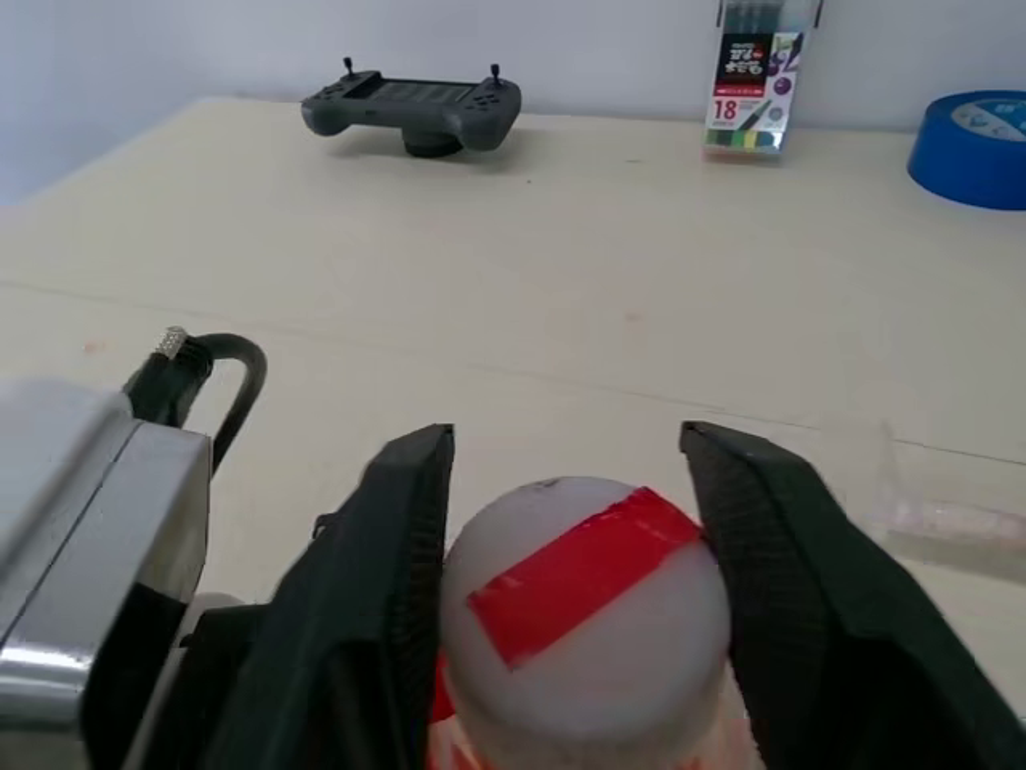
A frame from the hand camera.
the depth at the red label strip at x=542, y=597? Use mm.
I'd say 76 millimetres.
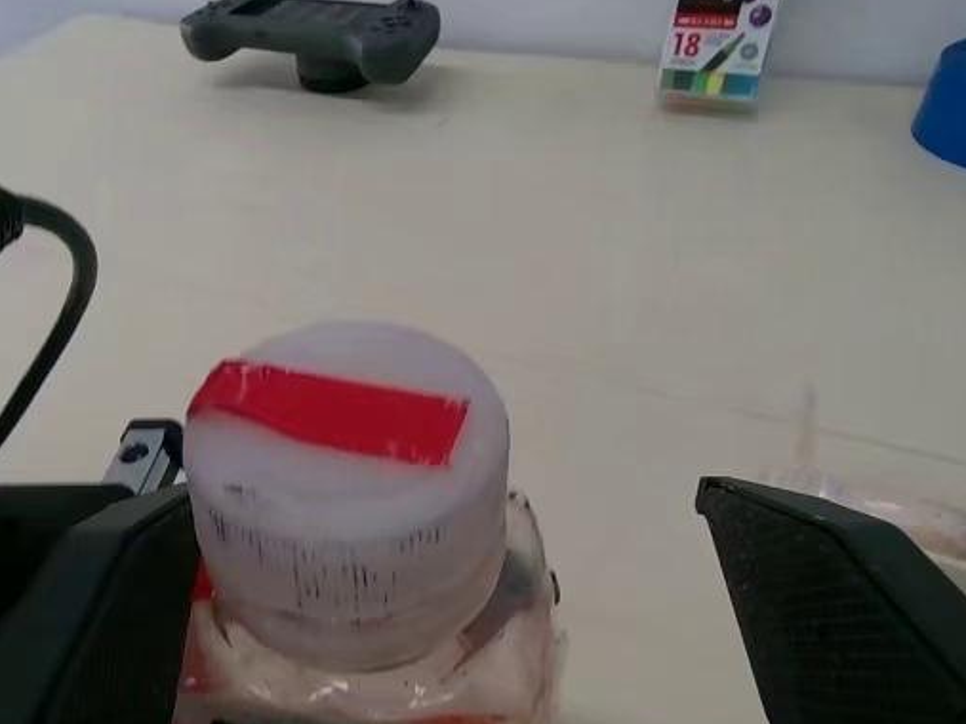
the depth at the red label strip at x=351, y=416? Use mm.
I'd say 87 millimetres.
